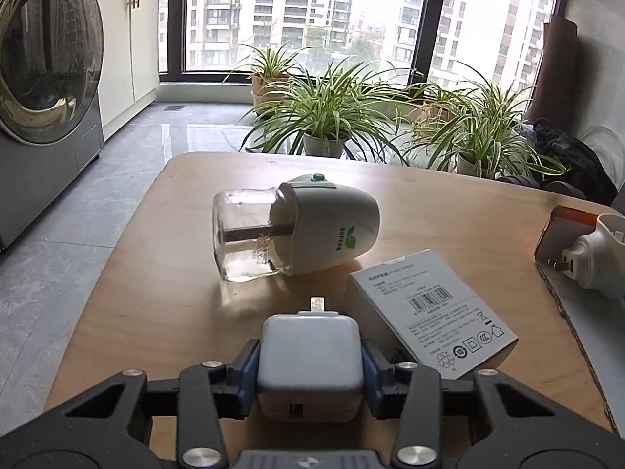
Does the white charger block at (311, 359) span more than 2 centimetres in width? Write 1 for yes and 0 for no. 1
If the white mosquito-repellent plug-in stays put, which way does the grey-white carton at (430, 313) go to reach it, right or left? Left.
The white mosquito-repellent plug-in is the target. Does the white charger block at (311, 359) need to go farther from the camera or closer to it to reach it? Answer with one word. Farther.
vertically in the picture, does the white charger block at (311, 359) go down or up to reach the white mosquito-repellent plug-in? Up.
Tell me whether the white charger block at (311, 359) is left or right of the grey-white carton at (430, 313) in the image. Left.
